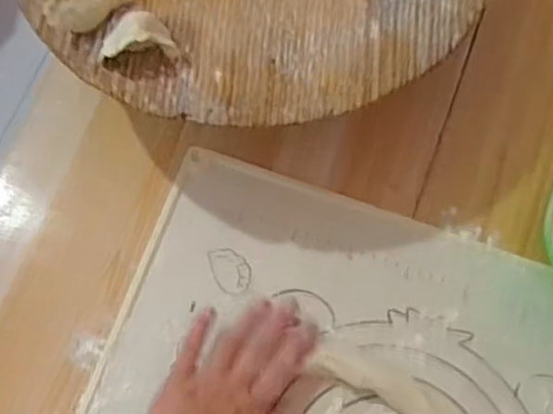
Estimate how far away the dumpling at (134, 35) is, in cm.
41.5
